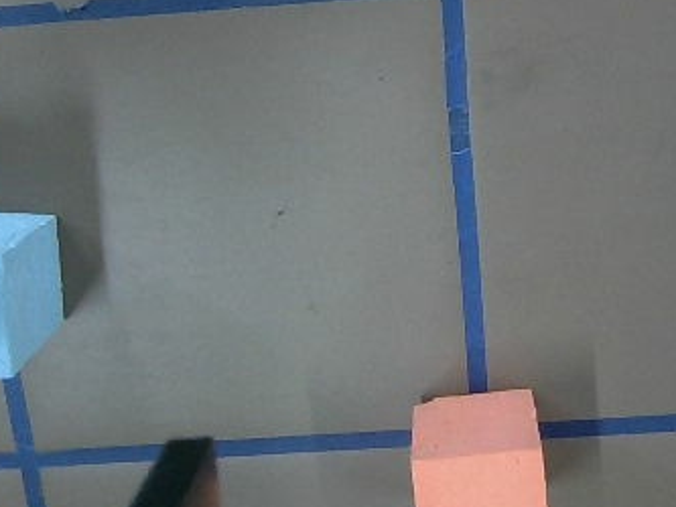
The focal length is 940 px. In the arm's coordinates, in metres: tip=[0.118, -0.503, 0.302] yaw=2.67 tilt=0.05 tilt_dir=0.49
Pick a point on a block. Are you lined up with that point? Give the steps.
Block: pixel (476, 445)
Where the gripper would land: (473, 138)
Gap right in the picture ≈ -0.001 m
Gap up in the picture ≈ -0.140 m
Picture right, in the arm's axes = (cos(yaw), sin(yaw)) = (cos(2.67), sin(2.67)) = (-0.891, 0.454)
Picture up, in the arm's axes = (-sin(yaw), cos(yaw)) = (-0.454, -0.891)
Move = gap right * picture right + gap up * picture up = -0.001 * (-0.891, 0.454) + (-0.140) * (-0.454, -0.891) = (0.064, 0.124) m
Goal = tip + move = (0.118, -0.503) + (0.064, 0.124) = (0.182, -0.379) m
Distance to move = sqrt(0.064^2 + 0.124^2) = 0.140 m
Lined up (within 0.02 m)? 0.140 >= 0.02, so no
